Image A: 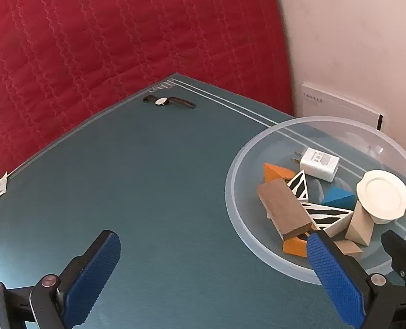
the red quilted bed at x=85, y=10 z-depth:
465 millimeters
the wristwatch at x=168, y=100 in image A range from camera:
503 millimeters
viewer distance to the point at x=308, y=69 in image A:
849 millimeters
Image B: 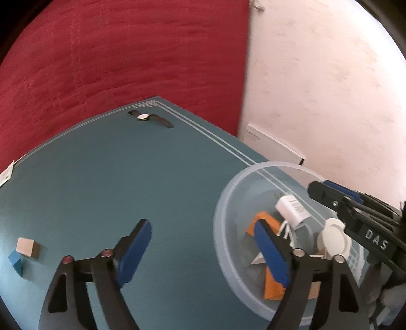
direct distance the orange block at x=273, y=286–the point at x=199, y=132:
317 millimeters
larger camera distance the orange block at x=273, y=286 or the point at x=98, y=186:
the point at x=98, y=186
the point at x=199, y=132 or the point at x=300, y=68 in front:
the point at x=199, y=132
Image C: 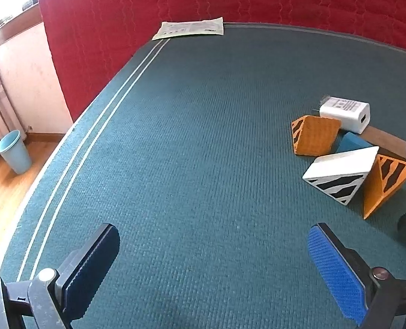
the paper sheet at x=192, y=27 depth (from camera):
430 millimeters
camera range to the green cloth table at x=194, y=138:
204 millimeters
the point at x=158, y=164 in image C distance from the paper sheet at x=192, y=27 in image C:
378 millimeters
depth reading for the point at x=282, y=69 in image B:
557 millimeters
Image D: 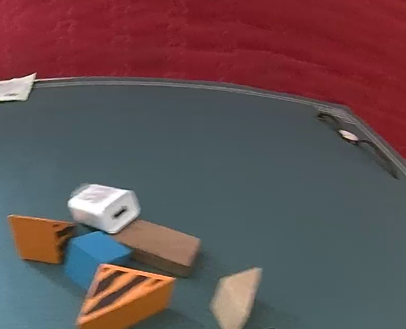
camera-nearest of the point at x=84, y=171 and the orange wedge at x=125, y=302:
the orange wedge at x=125, y=302
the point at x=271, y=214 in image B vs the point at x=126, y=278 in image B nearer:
the point at x=126, y=278 in image B
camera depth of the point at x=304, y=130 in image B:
624 millimeters
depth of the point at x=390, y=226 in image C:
124 millimeters
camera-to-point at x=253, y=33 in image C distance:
400 millimeters
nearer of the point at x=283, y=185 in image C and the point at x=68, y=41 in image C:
the point at x=283, y=185 in image C
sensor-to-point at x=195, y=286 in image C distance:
121 millimeters
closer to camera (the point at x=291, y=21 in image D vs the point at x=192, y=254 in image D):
the point at x=192, y=254 in image D
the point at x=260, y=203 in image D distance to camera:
288 millimeters
